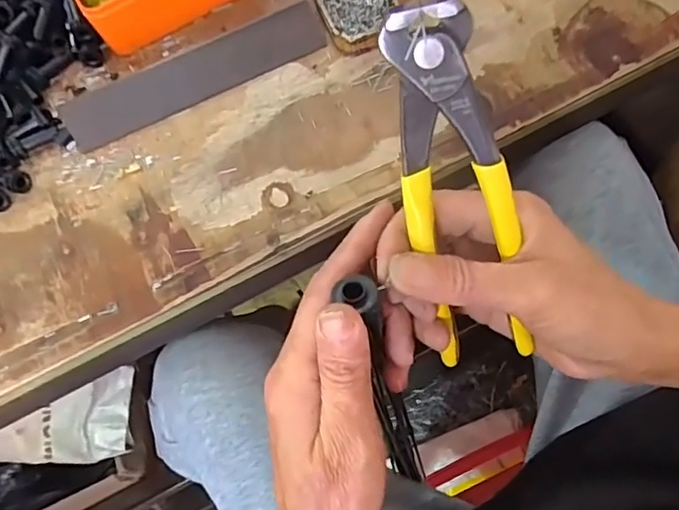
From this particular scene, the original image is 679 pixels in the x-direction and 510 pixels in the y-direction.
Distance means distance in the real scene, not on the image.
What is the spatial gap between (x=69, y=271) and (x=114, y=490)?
0.613 metres

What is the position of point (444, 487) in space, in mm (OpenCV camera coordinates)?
(195, 426, 989)

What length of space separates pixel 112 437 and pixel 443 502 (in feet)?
1.867

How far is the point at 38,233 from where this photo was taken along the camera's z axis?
47.6cm

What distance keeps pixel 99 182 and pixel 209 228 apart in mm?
104

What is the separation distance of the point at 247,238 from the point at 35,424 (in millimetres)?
605

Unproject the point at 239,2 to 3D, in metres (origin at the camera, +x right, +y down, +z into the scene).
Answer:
(-0.084, -0.221, 0.531)

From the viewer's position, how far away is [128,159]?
48.9 centimetres

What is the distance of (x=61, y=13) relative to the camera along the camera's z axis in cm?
53.2

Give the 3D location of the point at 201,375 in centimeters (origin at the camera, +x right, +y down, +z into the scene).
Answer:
(-10.6, 9.6, 45.7)

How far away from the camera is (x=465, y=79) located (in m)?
0.197

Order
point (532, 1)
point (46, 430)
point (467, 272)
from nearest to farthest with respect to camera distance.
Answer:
point (467, 272) → point (532, 1) → point (46, 430)

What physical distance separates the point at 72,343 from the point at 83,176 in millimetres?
138

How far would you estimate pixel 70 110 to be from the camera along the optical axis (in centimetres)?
49.6

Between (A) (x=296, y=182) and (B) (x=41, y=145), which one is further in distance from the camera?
(B) (x=41, y=145)

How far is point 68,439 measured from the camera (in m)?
0.858

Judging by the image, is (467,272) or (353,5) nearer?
(467,272)

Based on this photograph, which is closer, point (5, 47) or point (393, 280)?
point (393, 280)

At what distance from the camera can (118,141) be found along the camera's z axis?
0.497m

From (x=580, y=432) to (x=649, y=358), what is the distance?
0.750 feet

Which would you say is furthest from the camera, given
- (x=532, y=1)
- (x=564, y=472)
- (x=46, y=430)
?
(x=46, y=430)

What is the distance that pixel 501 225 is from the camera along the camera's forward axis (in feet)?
0.750

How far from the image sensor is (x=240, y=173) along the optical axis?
0.467 m
